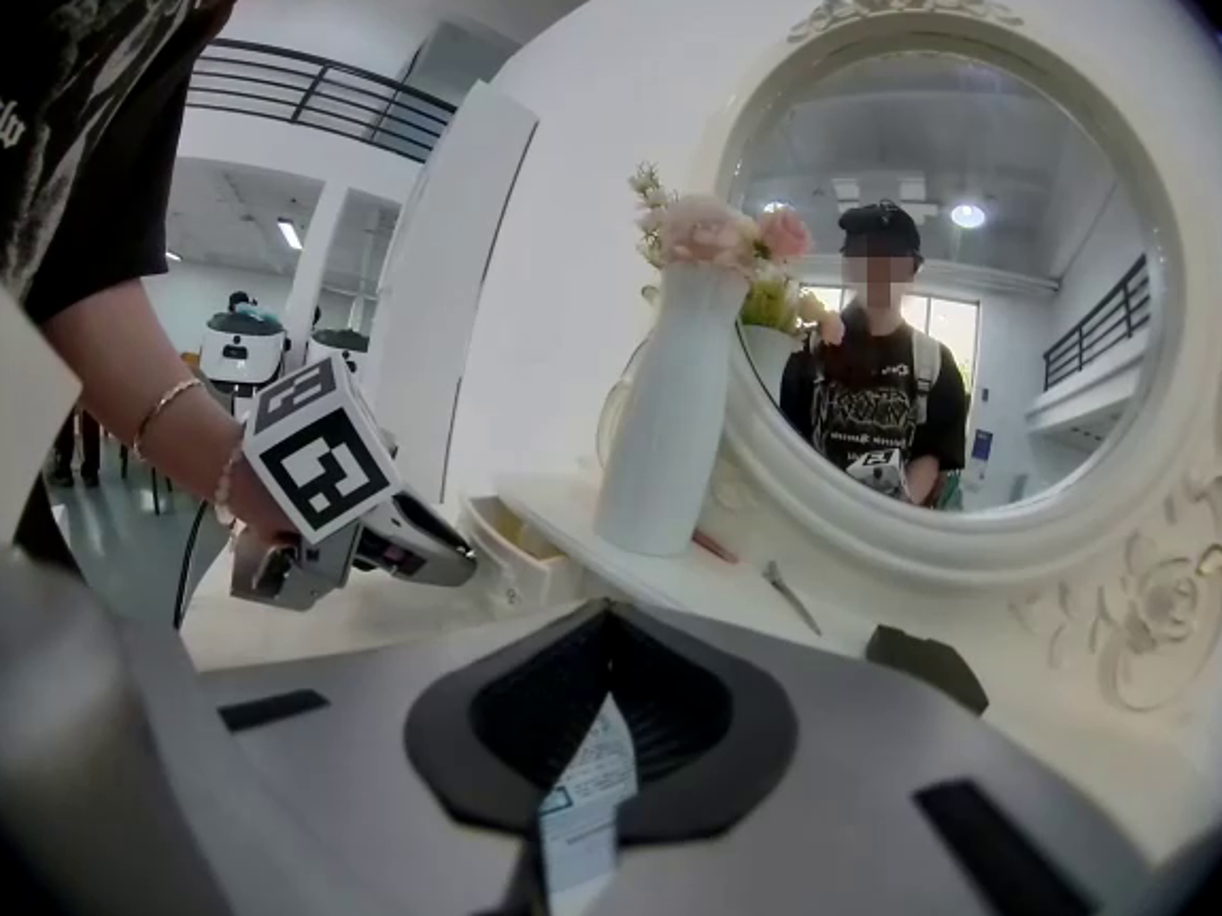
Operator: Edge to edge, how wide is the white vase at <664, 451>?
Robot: I'd put it at 7.4 cm.
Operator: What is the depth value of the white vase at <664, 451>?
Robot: About 23.6 cm.
